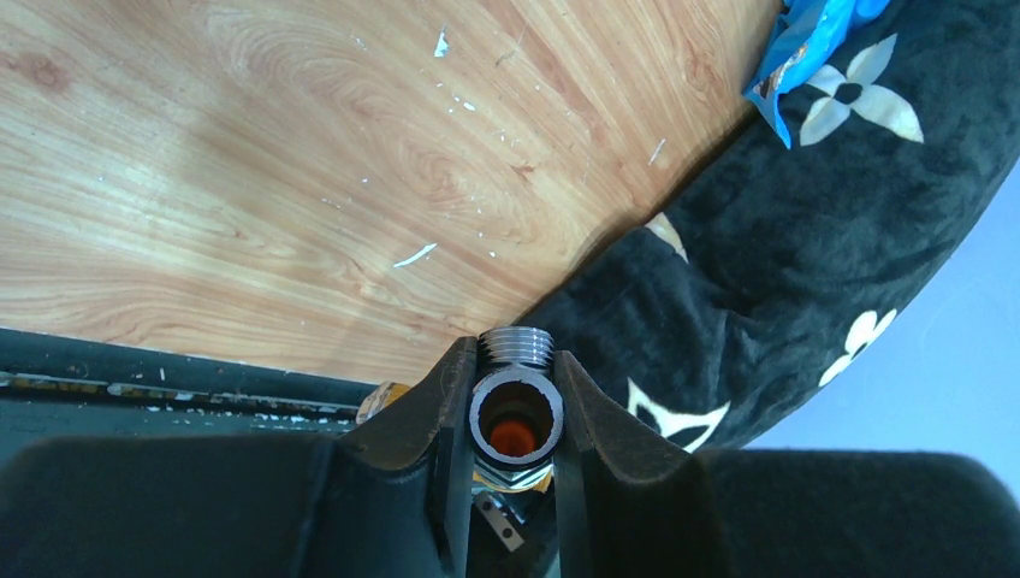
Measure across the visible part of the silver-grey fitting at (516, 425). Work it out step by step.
Actual span ≈ 4.2 cm
Opposite edges: (516, 328), (516, 490)
Span in the image = 490 - 328 = 162 px
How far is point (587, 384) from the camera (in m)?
0.112
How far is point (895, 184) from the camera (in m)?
0.470
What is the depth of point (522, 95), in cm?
34.0
